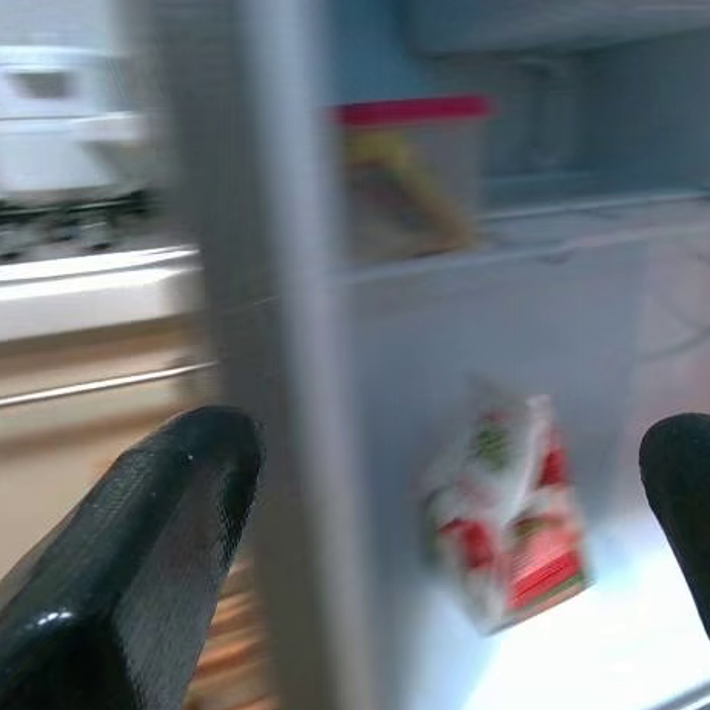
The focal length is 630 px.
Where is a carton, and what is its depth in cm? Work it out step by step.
Pixel: (509, 518)
Edges: (475, 417), (526, 618)
Size in pixels = √((526 − 475)² + (618 − 417)²) = 207 px
Real size ≈ 10.6 cm
Depth = focal length × real size ÷ size in pixels = 630 × 10.6 ÷ 207 = 32.3 cm
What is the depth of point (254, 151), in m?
0.16
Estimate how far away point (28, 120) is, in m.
0.84
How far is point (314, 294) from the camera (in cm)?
16.2
